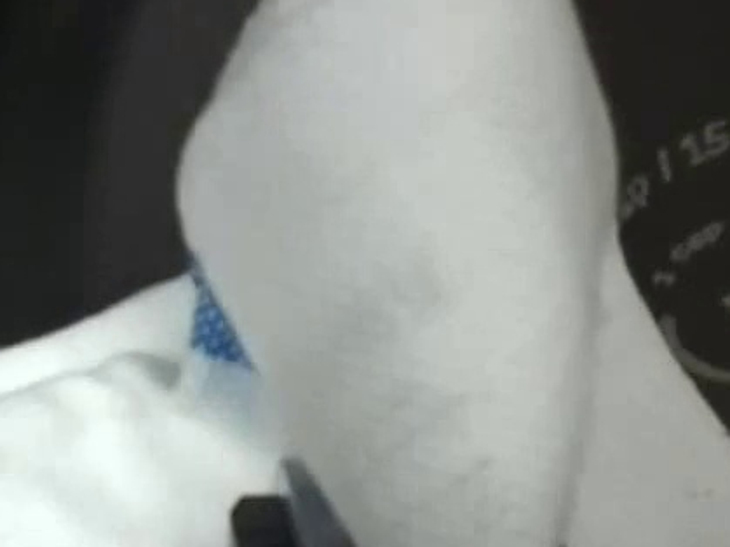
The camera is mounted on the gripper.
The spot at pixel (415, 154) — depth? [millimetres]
The camera is 138mm from the spot at pixel (415, 154).
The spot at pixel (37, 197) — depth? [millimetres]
The camera is 210mm from the spot at pixel (37, 197).
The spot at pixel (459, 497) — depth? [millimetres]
The camera is 132mm from the spot at pixel (459, 497).
